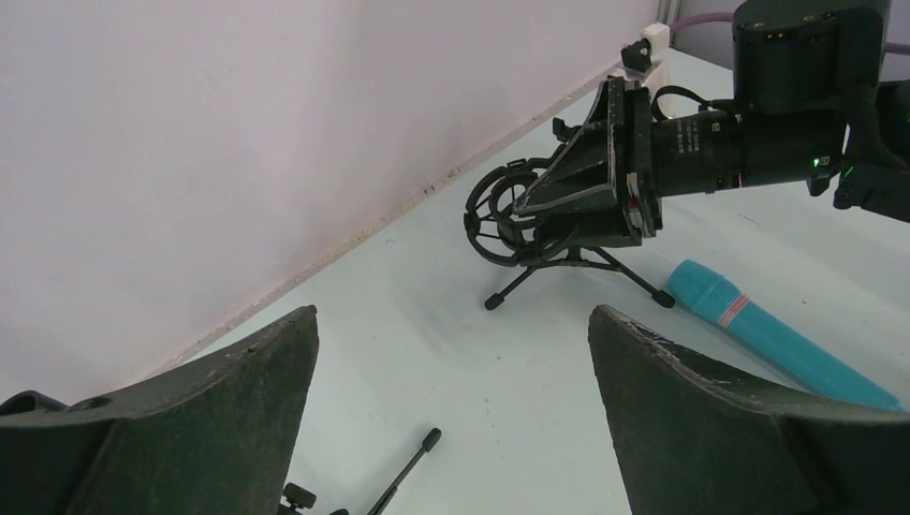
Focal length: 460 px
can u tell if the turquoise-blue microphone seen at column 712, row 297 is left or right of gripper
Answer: Should be right.
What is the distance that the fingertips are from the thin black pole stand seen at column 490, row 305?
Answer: The thin black pole stand seen at column 490, row 305 is 14.6 inches away.
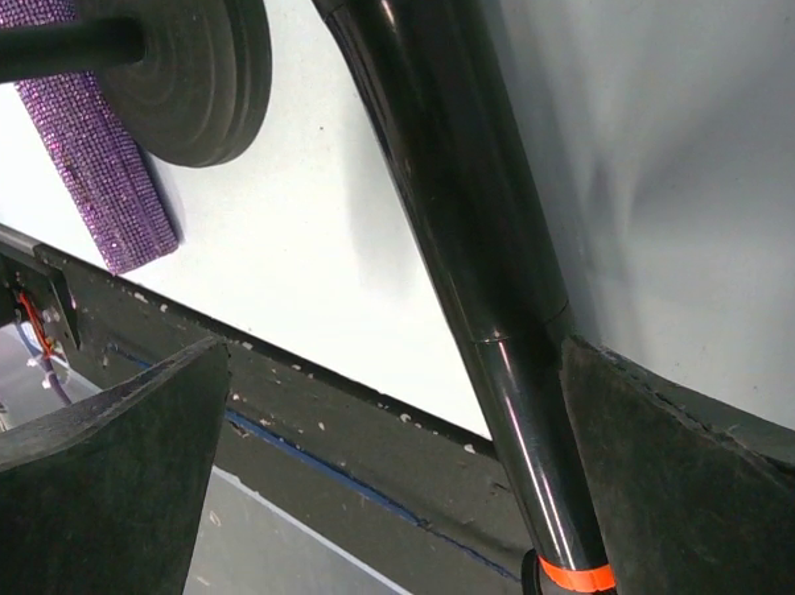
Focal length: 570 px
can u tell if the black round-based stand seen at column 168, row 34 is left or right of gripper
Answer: Should be left.
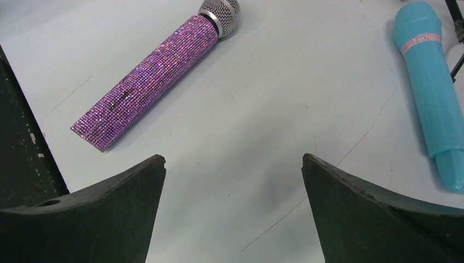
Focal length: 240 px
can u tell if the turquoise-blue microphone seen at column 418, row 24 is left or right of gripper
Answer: Should be right.
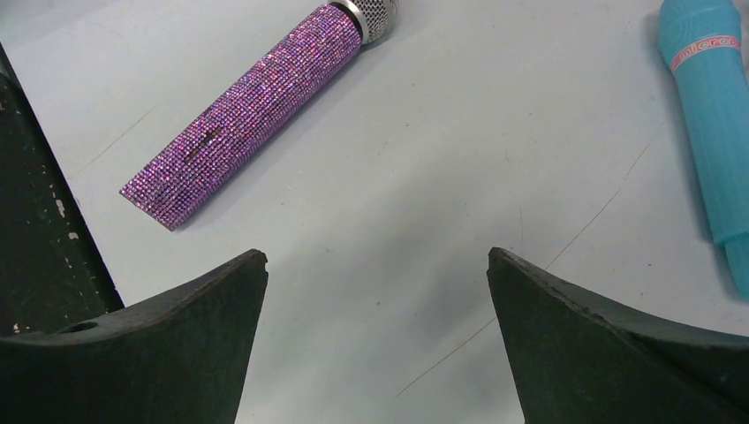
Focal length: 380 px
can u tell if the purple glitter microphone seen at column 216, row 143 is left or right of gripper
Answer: Should be left.
